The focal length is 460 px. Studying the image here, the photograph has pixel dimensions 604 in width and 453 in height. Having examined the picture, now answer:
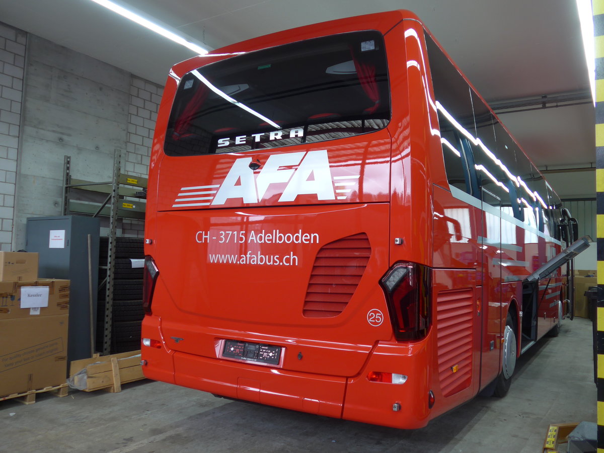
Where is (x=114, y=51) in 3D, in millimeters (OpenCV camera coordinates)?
(-2852, -2653, 6941)

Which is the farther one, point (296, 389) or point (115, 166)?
point (115, 166)

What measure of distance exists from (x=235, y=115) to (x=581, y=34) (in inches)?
232

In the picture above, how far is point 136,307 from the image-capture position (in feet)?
19.3

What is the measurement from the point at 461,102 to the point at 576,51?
5054 millimetres

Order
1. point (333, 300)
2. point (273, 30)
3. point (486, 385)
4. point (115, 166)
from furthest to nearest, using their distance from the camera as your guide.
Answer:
point (273, 30) > point (115, 166) > point (486, 385) > point (333, 300)

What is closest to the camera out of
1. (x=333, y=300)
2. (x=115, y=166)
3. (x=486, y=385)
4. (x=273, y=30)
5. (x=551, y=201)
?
(x=333, y=300)

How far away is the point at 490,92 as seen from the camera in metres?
8.93

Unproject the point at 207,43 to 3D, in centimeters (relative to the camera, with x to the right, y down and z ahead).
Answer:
(-145, -281, 702)

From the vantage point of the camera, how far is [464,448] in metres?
3.35

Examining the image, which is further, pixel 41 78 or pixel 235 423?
pixel 41 78

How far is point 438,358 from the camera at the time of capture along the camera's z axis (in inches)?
106

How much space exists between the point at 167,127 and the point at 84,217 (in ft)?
8.16

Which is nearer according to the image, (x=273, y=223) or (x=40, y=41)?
(x=273, y=223)

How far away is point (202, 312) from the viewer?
3150 mm

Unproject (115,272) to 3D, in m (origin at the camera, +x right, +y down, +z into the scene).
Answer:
(-2.36, 0.58, 5.78)

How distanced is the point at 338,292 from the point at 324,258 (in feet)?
0.73

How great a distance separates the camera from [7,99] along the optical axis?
5.95 m

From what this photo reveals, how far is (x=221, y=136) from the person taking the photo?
3.28 m

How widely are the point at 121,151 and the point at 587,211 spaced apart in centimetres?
1967

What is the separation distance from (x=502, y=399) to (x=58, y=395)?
4.46 meters

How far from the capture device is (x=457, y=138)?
3.28 metres

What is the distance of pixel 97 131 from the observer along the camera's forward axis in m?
7.11
